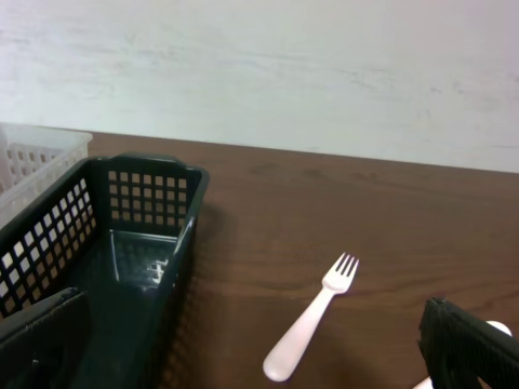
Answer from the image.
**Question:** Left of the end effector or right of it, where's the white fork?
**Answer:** Right, I think.

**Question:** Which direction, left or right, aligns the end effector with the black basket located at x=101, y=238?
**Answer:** Left!

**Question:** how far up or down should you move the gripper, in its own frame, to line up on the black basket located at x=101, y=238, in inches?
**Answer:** It's 4.9 inches down in the gripper's frame.

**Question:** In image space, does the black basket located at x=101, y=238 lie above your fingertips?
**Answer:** Yes.

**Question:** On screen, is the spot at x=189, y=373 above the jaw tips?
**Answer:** No.

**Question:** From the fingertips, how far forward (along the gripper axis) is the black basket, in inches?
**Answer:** Approximately 9.5 inches.

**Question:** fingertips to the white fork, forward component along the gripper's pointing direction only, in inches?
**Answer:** Close to 4.6 inches.

